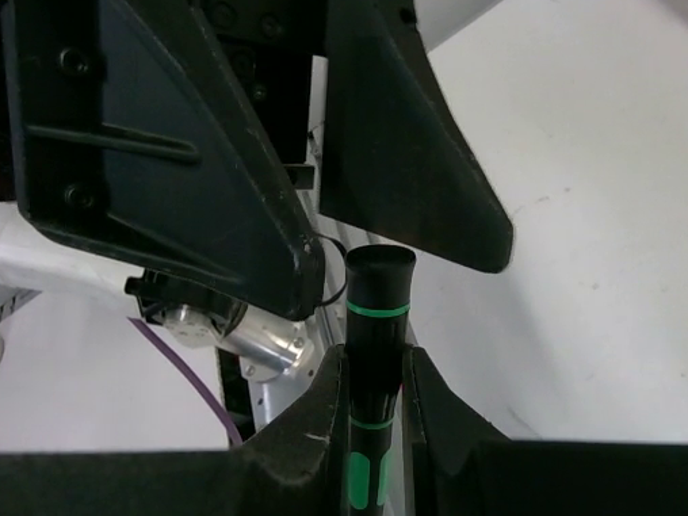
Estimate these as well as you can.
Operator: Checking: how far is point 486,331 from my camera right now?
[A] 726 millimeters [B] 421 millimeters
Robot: B
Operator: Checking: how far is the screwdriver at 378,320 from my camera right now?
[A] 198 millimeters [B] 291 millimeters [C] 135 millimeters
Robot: C
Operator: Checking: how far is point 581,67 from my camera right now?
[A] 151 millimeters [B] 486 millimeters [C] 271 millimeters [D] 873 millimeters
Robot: B
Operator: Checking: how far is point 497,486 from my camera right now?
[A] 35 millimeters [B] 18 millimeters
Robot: A
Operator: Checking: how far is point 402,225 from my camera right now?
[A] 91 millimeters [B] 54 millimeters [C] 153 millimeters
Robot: C
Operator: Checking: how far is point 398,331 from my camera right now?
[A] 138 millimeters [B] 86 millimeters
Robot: A
